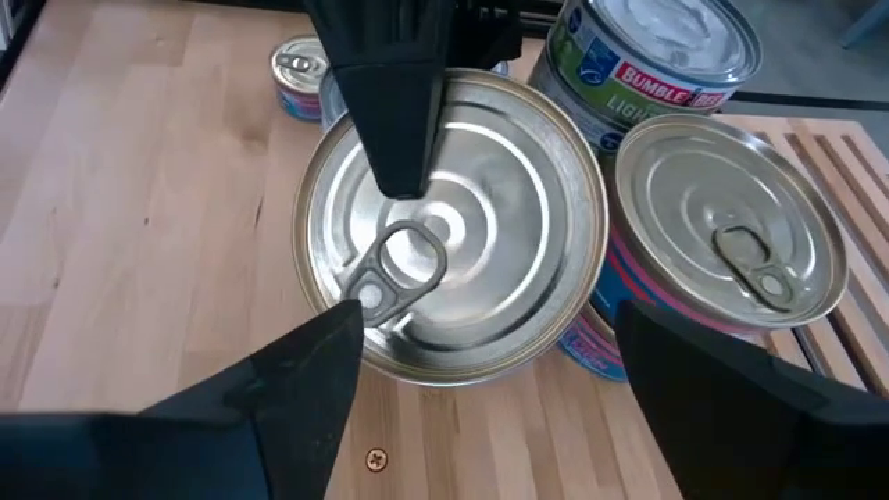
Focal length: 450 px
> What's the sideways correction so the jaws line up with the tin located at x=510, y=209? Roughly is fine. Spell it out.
Right one centimetre.
